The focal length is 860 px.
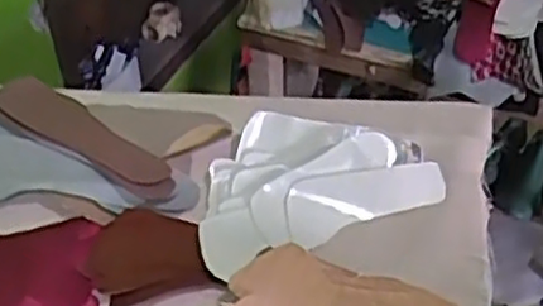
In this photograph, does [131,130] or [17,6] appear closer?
[131,130]

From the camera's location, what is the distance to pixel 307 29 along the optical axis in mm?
1242

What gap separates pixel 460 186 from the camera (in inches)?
35.30

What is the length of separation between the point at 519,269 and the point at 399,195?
927 mm

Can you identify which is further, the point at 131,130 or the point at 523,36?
the point at 523,36

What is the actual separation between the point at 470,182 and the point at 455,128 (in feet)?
0.22

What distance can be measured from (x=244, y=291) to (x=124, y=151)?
0.24m

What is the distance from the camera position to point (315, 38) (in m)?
1.25

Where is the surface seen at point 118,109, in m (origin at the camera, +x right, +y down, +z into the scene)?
(-0.170, -0.048, 0.957)

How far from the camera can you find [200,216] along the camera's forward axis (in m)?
0.86

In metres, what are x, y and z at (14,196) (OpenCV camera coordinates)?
(-0.260, 0.044, 0.879)

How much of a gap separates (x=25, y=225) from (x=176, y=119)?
0.642 ft

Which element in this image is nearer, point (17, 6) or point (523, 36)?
point (523, 36)

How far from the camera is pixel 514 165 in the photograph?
1.52m

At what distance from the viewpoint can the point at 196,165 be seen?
919 millimetres

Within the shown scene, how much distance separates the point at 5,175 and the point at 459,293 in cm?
46.3

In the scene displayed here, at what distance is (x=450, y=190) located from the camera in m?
0.89

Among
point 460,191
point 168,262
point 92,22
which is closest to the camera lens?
point 168,262

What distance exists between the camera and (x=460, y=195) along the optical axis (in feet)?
2.93

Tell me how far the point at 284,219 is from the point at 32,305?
0.813ft

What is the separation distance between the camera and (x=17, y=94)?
3.104 feet

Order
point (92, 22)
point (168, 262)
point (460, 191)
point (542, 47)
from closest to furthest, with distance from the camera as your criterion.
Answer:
1. point (168, 262)
2. point (460, 191)
3. point (542, 47)
4. point (92, 22)

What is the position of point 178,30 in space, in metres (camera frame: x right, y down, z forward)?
(-0.196, -0.257, 1.824)
